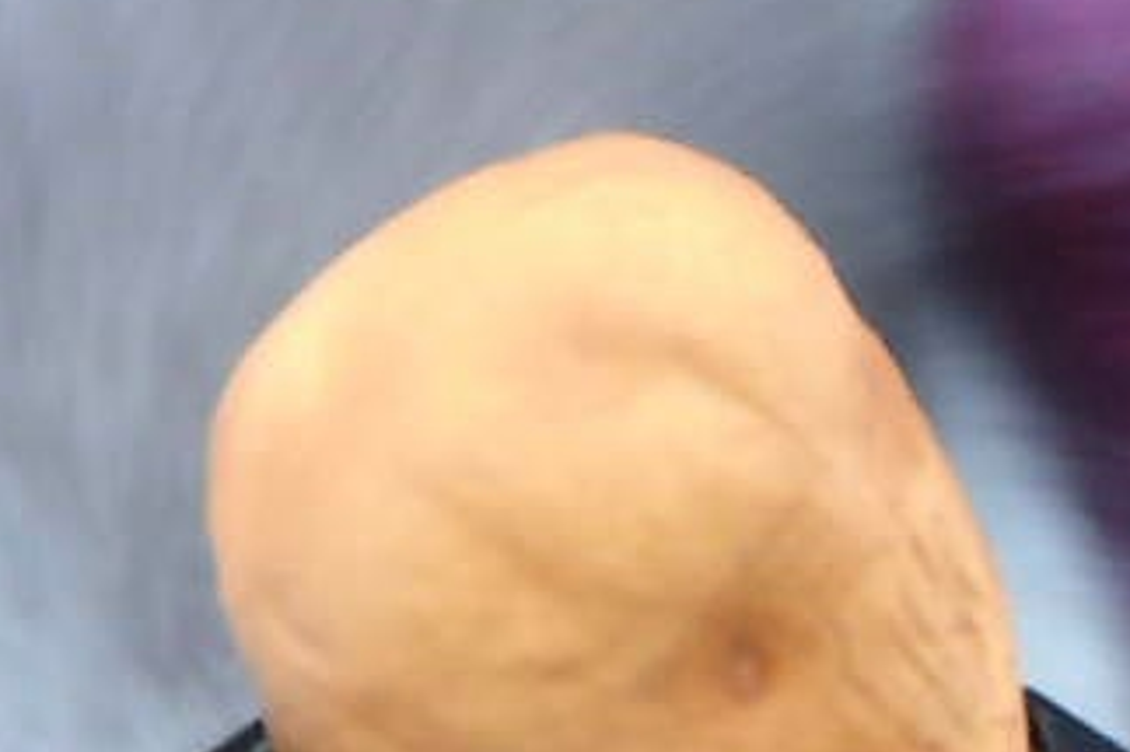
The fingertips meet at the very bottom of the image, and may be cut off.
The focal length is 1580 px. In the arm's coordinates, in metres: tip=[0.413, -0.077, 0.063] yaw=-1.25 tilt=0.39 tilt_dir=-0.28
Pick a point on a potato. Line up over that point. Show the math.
Potato: pixel (638, 704)
Spot straight below the gripper: (662, 746)
Error right in the picture ≈ -0.008 m
Error up in the picture ≈ 0.011 m
Picture right, in the arm's axes = (cos(yaw), sin(yaw)) = (cos(-1.25), sin(-1.25)) = (0.315, -0.949)
Picture up, in the arm's axes = (-sin(yaw), cos(yaw)) = (0.949, 0.315)
Move = error right * picture right + error up * picture up = -0.008 * (0.315, -0.949) + 0.011 * (0.949, 0.315) = (0.008, 0.011) m
Goal = tip + move = (0.413, -0.077) + (0.008, 0.011) = (0.421, -0.066) m
Length of the move = sqrt(0.008^2 + 0.011^2) = 0.014 m
Already lined up (within 0.02 m)? 0.014 < 0.02, so yes
